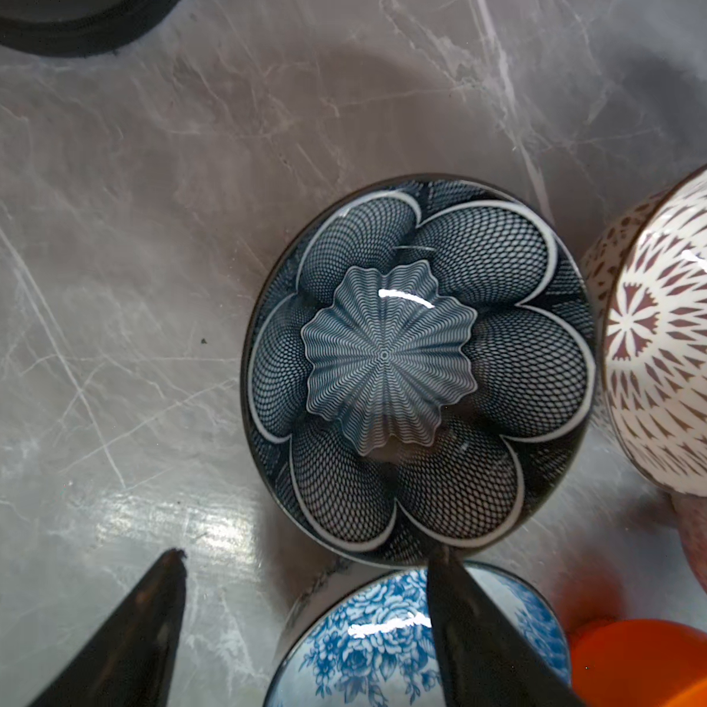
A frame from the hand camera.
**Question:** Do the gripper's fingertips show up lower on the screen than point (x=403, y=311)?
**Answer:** Yes.

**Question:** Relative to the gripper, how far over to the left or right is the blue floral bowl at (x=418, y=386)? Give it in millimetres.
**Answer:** 44 millimetres right, roughly.

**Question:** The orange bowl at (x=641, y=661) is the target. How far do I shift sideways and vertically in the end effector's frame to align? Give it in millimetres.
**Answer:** The in-plane displacement from the gripper axis to the orange bowl at (x=641, y=661) amounts to 145 millimetres right and 104 millimetres down.

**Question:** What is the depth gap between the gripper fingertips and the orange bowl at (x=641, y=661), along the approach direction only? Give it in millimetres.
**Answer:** About 34 millimetres, forward only.

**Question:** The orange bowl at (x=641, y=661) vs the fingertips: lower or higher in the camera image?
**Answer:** The orange bowl at (x=641, y=661) is lower in the camera image.

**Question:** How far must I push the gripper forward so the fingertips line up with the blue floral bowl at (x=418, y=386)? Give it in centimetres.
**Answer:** The blue floral bowl at (x=418, y=386) is 7.6 centimetres ahead.

